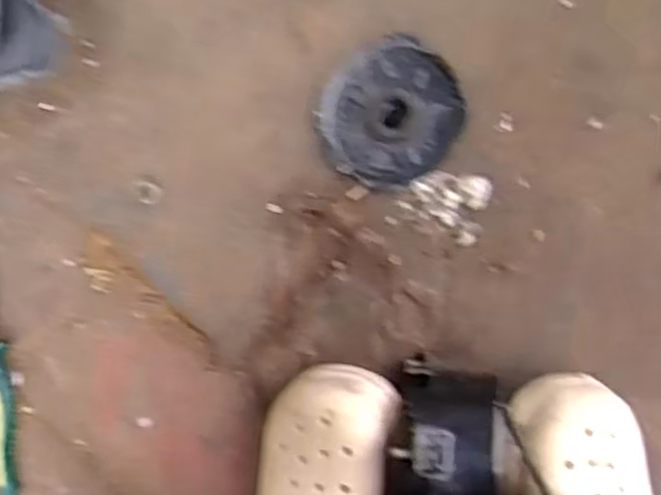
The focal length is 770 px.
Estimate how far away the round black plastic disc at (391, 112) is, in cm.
56.1
